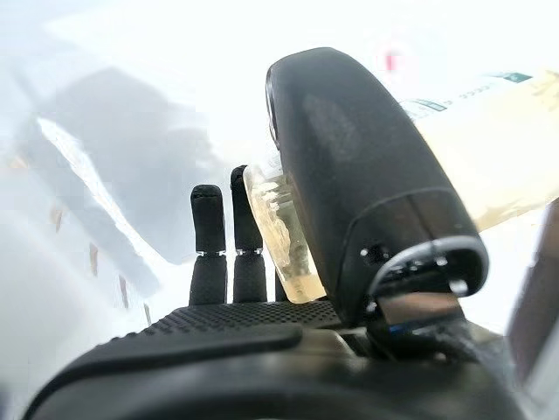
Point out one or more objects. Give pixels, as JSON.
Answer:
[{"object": "bottle", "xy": [489, 149]}]

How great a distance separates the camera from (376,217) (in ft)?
0.165
